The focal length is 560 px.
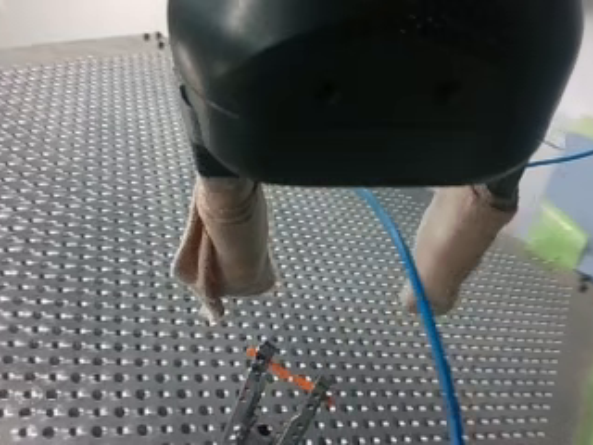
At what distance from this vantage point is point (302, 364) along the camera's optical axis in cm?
47.0

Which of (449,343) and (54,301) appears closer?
(54,301)

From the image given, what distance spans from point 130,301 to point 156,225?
4.46 inches

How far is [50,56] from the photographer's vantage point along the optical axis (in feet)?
2.559

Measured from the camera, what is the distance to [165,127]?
0.733m

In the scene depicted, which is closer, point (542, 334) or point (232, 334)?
point (232, 334)

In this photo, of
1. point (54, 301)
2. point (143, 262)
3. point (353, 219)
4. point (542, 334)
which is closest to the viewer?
point (54, 301)

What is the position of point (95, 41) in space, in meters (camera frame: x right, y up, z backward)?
(-0.305, 0.274, -0.877)

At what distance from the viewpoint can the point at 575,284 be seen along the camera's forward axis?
2.505 ft

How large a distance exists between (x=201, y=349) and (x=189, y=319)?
0.032 meters

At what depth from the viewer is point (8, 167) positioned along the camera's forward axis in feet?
1.820

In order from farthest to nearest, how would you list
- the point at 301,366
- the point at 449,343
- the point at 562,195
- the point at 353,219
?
the point at 562,195 > the point at 353,219 > the point at 449,343 > the point at 301,366

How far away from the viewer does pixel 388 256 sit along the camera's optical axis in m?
0.660

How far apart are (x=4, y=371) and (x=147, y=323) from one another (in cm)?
10.7

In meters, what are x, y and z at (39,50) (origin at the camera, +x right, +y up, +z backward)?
(-0.347, 0.232, -0.783)

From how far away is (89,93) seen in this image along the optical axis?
73.4 centimetres

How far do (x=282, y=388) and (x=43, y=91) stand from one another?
0.485 metres

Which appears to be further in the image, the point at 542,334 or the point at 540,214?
the point at 540,214

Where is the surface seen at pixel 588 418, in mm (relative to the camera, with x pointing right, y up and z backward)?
(287, -192, -542)

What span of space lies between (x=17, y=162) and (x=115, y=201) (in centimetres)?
10.1

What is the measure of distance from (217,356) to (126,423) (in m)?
0.092

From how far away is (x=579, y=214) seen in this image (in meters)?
0.889

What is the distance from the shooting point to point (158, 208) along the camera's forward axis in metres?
0.583
